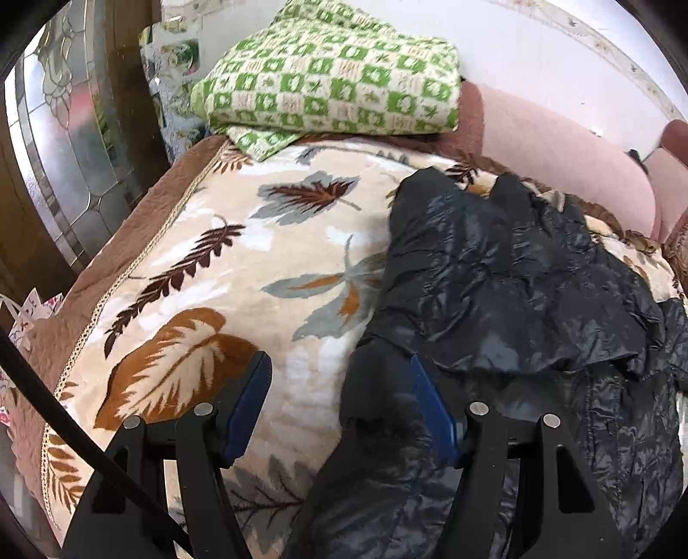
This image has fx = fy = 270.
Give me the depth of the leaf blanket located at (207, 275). That's 25.6 cm.
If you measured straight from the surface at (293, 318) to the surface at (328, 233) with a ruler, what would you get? It comes to 12.7 cm.
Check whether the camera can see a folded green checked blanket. Yes
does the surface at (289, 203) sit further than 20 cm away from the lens Yes
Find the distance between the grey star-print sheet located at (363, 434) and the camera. This photo doesn't show any grey star-print sheet.
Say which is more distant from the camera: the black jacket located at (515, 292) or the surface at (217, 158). The surface at (217, 158).
